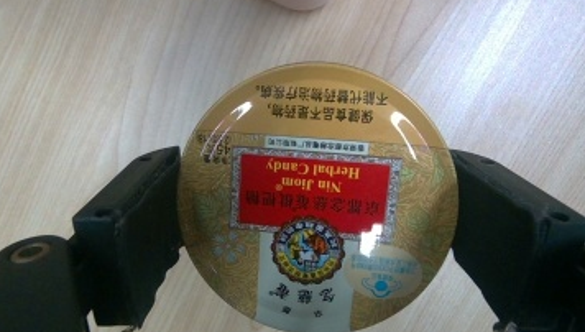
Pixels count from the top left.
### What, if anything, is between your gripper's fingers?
A round gold tin.

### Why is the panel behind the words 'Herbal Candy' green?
It isn't green; it's red.

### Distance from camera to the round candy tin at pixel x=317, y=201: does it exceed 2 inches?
Yes

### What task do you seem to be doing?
I seem to be grasping a round tin of herbal candy, either to pick it up or to put it down.

